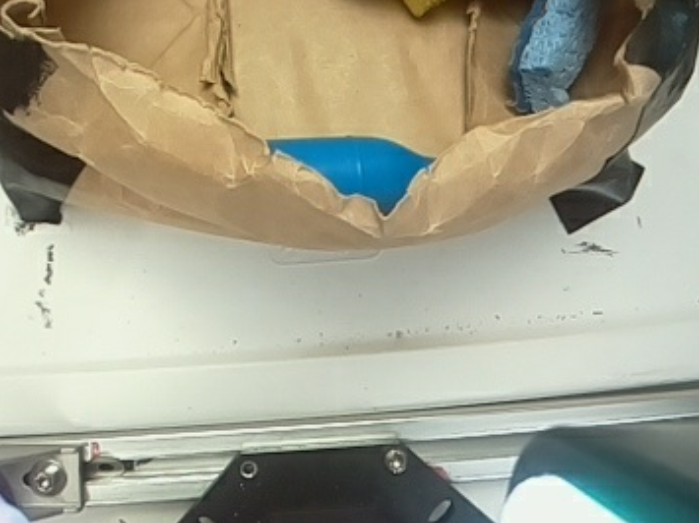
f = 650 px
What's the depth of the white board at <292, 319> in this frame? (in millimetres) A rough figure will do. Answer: About 276 millimeters.
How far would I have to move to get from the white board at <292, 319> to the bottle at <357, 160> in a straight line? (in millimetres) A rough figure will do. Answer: About 72 millimeters.
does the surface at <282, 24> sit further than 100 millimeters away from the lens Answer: Yep.
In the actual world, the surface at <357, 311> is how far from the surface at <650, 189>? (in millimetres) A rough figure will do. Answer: About 139 millimeters.
